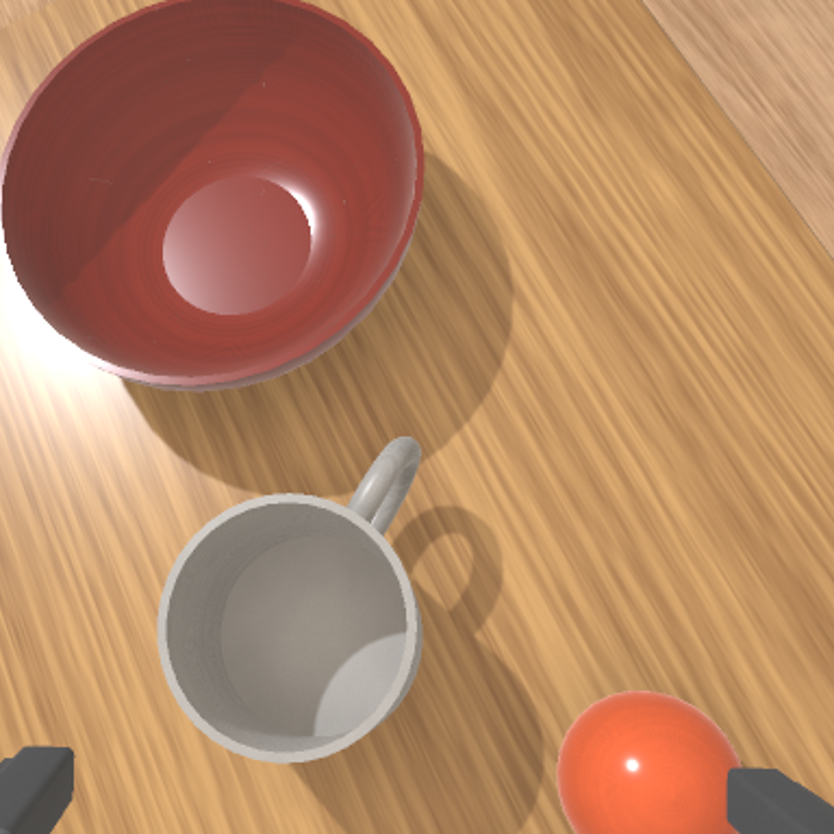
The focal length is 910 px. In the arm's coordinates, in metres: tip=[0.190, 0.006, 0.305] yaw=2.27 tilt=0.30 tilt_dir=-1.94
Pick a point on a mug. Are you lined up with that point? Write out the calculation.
Mug: at (294, 620)
Going straight down, the gripper lands at: (429, 713)
Gap right in the picture ≈ -0.052 m
Gap up in the picture ≈ 0.032 m
Picture right, in the arm's axes = (cos(yaw), sin(yaw)) = (cos(2.27), sin(2.27)) = (-0.644, 0.765)
Picture up, in the arm's axes = (-sin(yaw), cos(yaw)) = (-0.765, -0.644)
Move = gap right × picture right + gap up × picture up = -0.052 × (-0.644, 0.765) + 0.032 × (-0.765, -0.644) = (0.009, -0.060) m
Goal = tip + move = (0.190, 0.006) + (0.009, -0.060) = (0.199, -0.054) m
Length of the move = √(0.009² + (-0.060)²) = 0.061 m
Lined up (within 0.02 m)? 0.061 ≥ 0.02, so no
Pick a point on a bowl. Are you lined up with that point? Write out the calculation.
Bowl: at (209, 192)
Going straight down, the gripper lands at: (429, 713)
Gap right in the picture ≈ -0.099 m
Gap up in the picture ≈ 0.222 m
Picture right, in the arm's axes = (cos(yaw), sin(yaw)) = (cos(2.27), sin(2.27)) = (-0.644, 0.765)
Picture up, in the arm's axes = (-sin(yaw), cos(yaw)) = (-0.765, -0.644)
Move = gap right × picture right + gap up × picture up = -0.099 × (-0.644, 0.765) + 0.222 × (-0.765, -0.644) = (-0.106, -0.219) m
Goal = tip + move = (0.190, 0.006) + (-0.106, -0.219) = (0.084, -0.213) m
Length of the move = √((-0.106)² + (-0.219)²) = 0.243 m
Lined up (within 0.02 m)? 0.243 ≥ 0.02, so no
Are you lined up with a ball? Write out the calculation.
Ball: at (646, 767)
Going straight down, the gripper lands at: (429, 713)
Gap right in the picture ≈ 0.066 m
Gap up in the picture ≈ -0.011 m
Picture right, in the arm's axes = (cos(yaw), sin(yaw)) = (cos(2.27), sin(2.27)) = (-0.644, 0.765)
Picture up, in the arm's axes = (-sin(yaw), cos(yaw)) = (-0.765, -0.644)
Move = gap right × picture right + gap up × picture up = 0.066 × (-0.644, 0.765) + (-0.011) × (-0.765, -0.644) = (-0.034, 0.058) m
Goal = tip + move = (0.190, 0.006) + (-0.034, 0.058) = (0.156, 0.064) m
Length of the move = √((-0.034)² + 0.058²) = 0.067 m
Lined up (within 0.02 m)? 0.067 ≥ 0.02, so no
